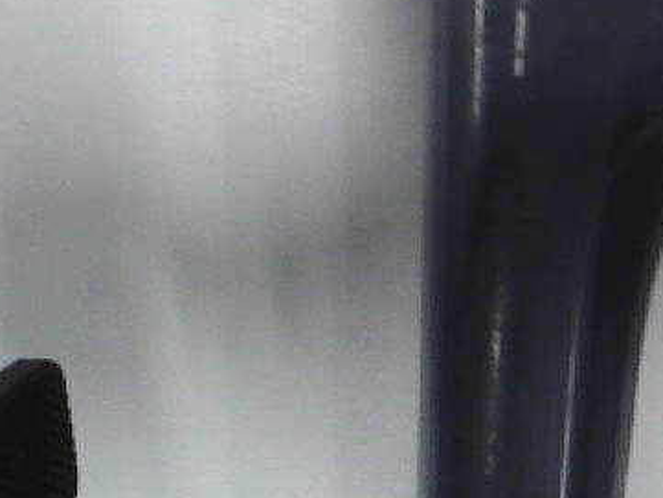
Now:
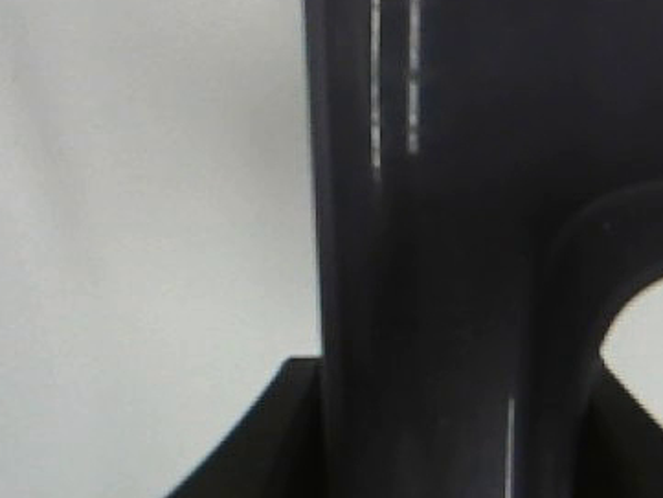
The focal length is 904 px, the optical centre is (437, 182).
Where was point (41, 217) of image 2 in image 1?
out of view
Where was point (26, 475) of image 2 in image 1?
out of view
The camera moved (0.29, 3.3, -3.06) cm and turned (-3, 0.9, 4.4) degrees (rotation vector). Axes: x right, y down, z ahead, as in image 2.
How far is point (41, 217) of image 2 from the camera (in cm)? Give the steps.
Match in image 1: out of view, so can't triangulate
Estimated depth ≈ 19.6 cm
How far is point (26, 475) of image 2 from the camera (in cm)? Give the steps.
Match in image 1: out of view, so can't triangulate
Estimated depth ≈ 22.1 cm
